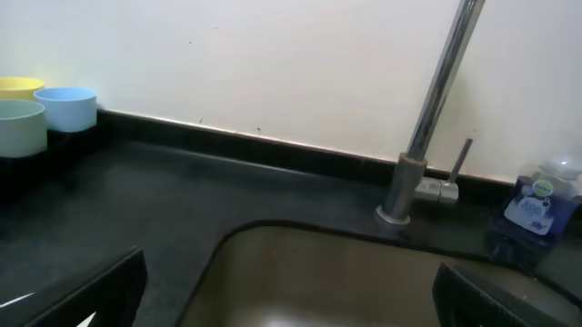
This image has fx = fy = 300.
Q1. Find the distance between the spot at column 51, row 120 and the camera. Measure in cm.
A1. around 40.8 cm

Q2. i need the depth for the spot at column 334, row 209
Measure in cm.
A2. around 41.4 cm

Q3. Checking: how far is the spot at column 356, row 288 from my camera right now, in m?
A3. around 0.375 m

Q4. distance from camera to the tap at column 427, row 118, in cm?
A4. around 35.8 cm

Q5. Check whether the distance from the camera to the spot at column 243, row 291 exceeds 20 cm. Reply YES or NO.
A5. YES

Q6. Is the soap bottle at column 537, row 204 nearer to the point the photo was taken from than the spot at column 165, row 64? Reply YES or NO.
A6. YES

